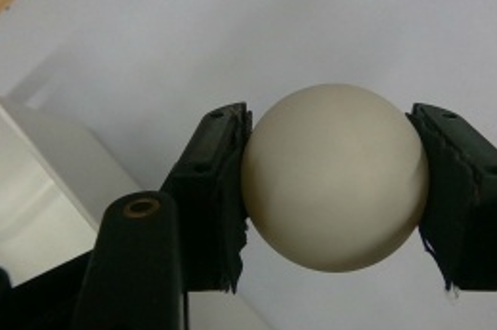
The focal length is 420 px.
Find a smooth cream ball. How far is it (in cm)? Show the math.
Location: (333, 157)
Edges: (243, 178), (427, 178)
Apparent span = 427 - 243 = 184 px
True span ≈ 3.9 cm
Depth = focal length · true span / apparent span = 420 · 3.9 / 184 = 8.9 cm
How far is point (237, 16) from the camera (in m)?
0.276
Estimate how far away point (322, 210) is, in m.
0.081
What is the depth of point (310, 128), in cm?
8.7
